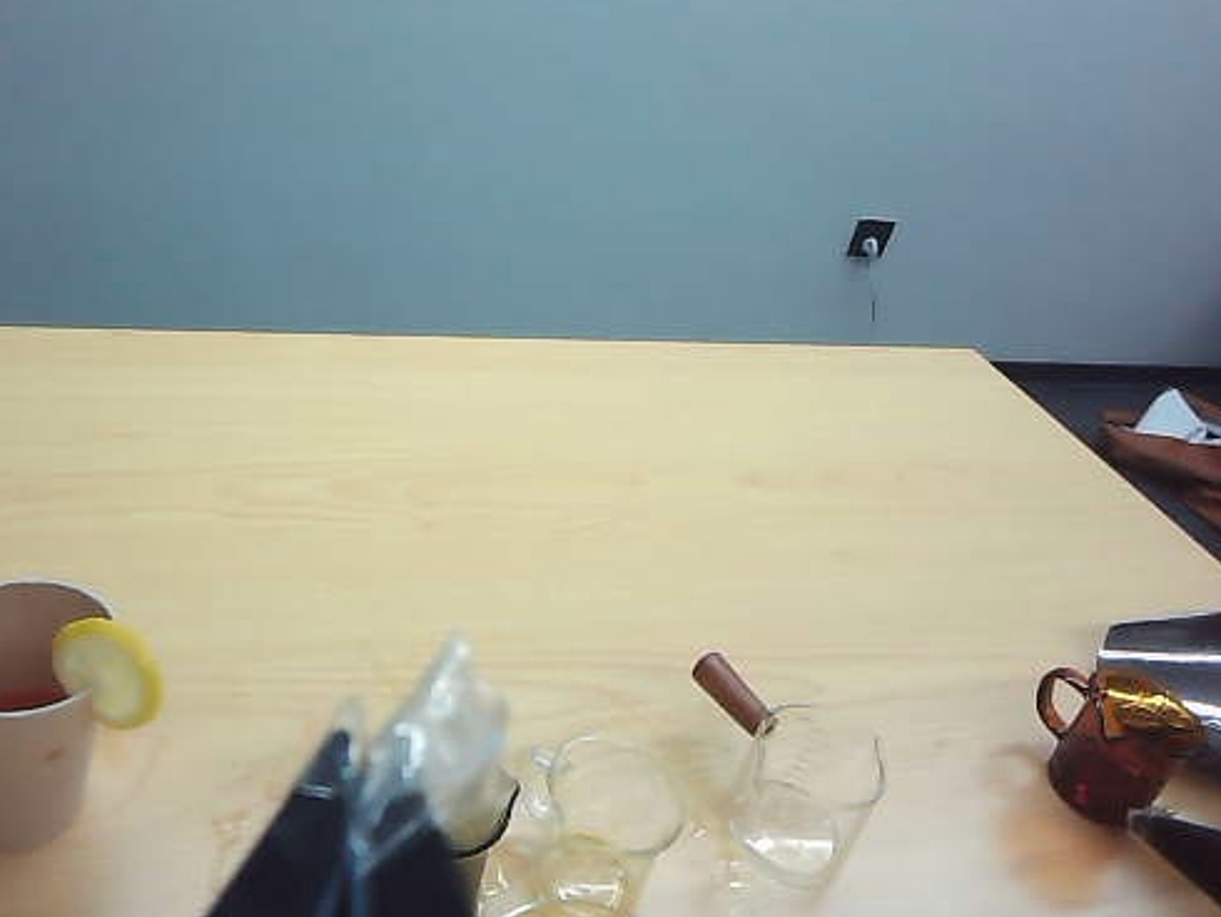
Prompt: Actual length of the lemon slice at 105,659, please. No need to be exact.
Response: about 5 cm

Prompt: What is the depth value of the lemon slice at 105,659? No need to be exact.
Response: about 43 cm

